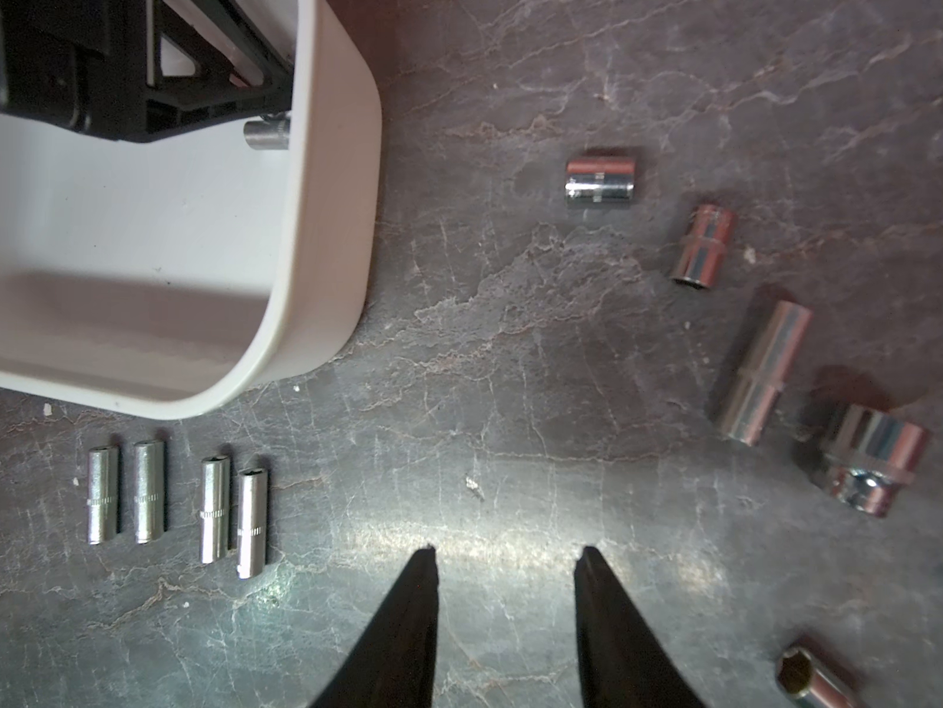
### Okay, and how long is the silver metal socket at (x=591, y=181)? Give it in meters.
0.025 meters

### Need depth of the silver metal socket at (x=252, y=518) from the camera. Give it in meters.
0.189 meters

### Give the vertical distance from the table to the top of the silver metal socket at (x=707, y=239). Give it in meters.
0.015 meters

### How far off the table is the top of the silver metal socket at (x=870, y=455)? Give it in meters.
0.022 meters

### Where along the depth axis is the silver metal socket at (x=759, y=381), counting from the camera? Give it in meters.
0.138 meters

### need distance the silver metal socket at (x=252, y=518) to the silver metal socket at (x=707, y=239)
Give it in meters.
0.227 meters

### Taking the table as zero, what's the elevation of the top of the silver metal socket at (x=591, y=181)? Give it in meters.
0.016 meters

